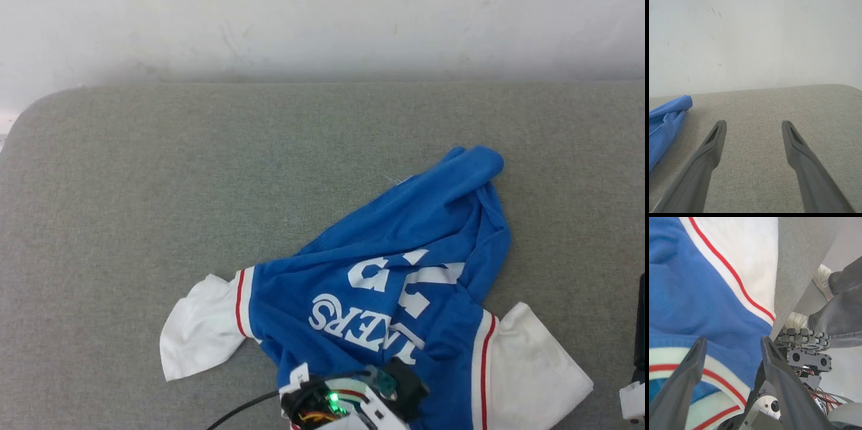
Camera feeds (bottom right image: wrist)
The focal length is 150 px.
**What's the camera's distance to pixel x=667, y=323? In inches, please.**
It's 4.4 in away.

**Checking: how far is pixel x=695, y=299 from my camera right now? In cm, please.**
12.2 cm from the camera.

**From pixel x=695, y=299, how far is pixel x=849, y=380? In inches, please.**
Around 42.5 in.

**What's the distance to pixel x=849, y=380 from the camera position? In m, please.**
It's about 0.919 m away.

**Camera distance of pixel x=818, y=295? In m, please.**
It's 0.921 m away.

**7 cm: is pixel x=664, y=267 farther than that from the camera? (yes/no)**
yes

